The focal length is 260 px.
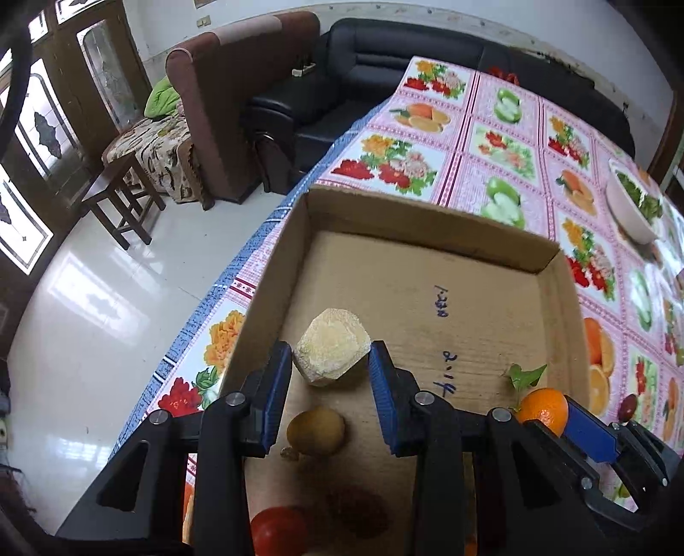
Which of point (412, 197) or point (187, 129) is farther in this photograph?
point (187, 129)

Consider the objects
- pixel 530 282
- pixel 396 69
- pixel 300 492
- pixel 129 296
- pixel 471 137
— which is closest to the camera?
pixel 300 492

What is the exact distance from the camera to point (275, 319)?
0.495 ft

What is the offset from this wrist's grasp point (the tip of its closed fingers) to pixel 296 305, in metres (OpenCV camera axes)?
(-0.021, -0.019, 0.036)

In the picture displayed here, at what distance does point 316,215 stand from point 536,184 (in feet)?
0.881

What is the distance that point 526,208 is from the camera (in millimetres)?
209

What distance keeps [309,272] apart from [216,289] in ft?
0.244

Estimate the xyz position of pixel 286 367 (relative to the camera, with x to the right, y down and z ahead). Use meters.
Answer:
(-0.018, 0.035, 0.103)

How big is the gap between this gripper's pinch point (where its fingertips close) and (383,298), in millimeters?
55

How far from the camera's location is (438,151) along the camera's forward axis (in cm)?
25.1

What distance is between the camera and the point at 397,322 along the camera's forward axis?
0.515ft

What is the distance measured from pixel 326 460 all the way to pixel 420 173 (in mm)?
252

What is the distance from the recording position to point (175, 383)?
146mm

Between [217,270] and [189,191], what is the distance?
611mm

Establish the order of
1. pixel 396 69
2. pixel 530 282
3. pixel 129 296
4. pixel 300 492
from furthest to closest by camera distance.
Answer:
pixel 129 296 → pixel 396 69 → pixel 530 282 → pixel 300 492

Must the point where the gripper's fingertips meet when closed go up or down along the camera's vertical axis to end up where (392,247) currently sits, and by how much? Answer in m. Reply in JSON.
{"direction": "up", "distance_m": 0.058}

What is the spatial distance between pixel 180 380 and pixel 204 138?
3.961ft

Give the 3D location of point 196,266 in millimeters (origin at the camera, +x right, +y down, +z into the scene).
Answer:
(-663, -72, 1196)

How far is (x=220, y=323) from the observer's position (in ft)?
0.550

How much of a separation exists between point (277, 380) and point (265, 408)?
16 mm

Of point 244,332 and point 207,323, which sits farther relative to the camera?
point 207,323

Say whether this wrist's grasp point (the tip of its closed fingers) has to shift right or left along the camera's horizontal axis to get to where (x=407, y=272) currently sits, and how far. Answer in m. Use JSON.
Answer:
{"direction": "right", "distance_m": 0.054}

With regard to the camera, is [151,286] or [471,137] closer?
[471,137]

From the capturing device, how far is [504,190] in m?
0.221

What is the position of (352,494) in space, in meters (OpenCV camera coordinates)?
(0.013, 0.114, 0.106)

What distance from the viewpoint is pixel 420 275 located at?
17.4 centimetres

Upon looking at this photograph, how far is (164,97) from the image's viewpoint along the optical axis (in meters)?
1.413
